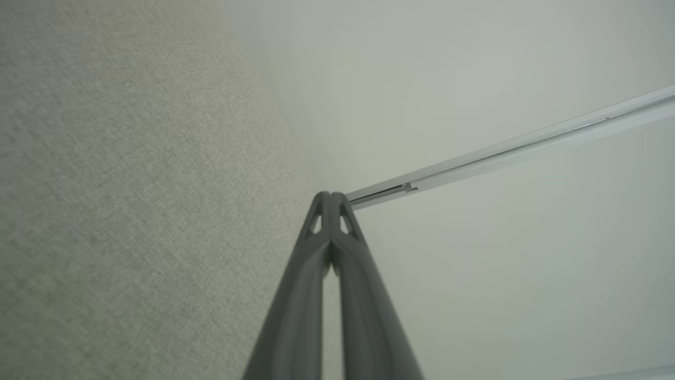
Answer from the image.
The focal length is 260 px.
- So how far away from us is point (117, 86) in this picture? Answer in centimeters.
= 15.9
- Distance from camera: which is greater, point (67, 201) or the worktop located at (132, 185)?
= worktop located at (132, 185)
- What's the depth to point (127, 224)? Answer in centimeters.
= 13.9
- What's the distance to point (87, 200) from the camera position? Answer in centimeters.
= 12.6
